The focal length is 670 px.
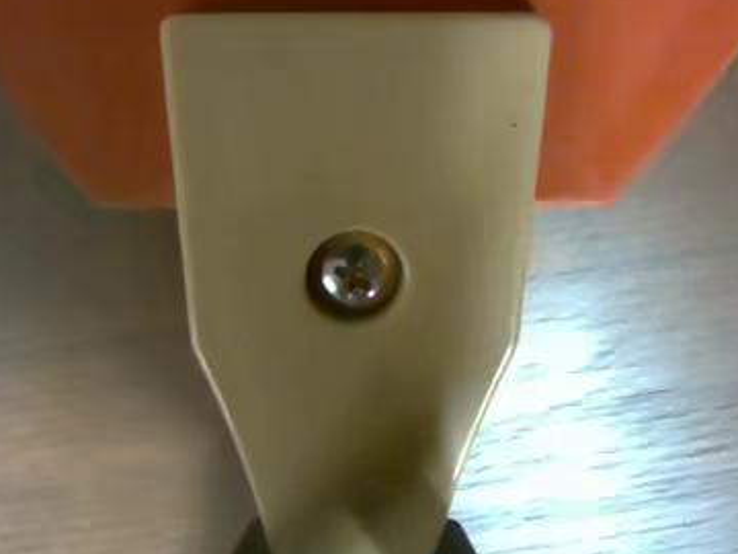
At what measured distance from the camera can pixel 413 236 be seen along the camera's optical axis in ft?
0.207

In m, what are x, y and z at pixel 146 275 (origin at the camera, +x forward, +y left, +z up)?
(0.096, 0.032, 0.000)

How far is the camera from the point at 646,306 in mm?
104

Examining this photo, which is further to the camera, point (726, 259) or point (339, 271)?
point (726, 259)

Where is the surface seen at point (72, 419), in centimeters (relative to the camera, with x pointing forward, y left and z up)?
(10.4, 4.8, -2.3)

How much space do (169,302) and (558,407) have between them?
0.065 meters

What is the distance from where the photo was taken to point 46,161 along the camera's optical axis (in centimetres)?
8.9

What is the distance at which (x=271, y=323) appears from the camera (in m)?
0.065

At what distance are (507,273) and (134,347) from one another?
0.201 ft

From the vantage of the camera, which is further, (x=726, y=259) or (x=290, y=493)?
(x=726, y=259)

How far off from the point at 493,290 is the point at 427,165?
0.014 metres

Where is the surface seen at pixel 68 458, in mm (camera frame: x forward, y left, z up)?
(107, 50, -30)

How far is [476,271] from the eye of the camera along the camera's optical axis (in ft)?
0.212

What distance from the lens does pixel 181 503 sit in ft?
0.369

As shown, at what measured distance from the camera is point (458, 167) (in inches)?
2.41

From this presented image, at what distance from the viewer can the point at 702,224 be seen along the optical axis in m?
0.099

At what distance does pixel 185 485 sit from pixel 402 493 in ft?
0.173

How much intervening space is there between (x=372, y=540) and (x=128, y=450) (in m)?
0.051

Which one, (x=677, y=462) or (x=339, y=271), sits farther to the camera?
(x=677, y=462)

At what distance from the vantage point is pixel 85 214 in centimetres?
9.2
